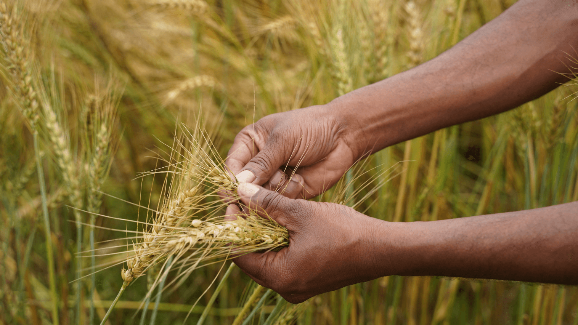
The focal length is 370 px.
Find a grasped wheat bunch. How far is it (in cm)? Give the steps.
Pixel: (206, 241)
Opposite edges: (126, 261), (286, 229)
Apparent span = √((286 − 126)² + (261 − 229)²) = 163 px
Physical span ≈ 14.8 cm
Depth = focal length × physical span ÷ apparent span = 370 × 14.8 ÷ 163 = 33.6 cm
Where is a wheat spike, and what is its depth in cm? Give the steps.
Pixel: (341, 64)
Opposite edges: (337, 30), (345, 93)
Apparent span = √((345 − 337)² + (93 − 30)²) = 64 px
Physical span ≈ 8.9 cm
Depth = focal length × physical span ÷ apparent span = 370 × 8.9 ÷ 64 = 51.5 cm
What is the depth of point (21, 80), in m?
0.434
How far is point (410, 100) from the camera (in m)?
0.490
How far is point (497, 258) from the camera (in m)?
0.331
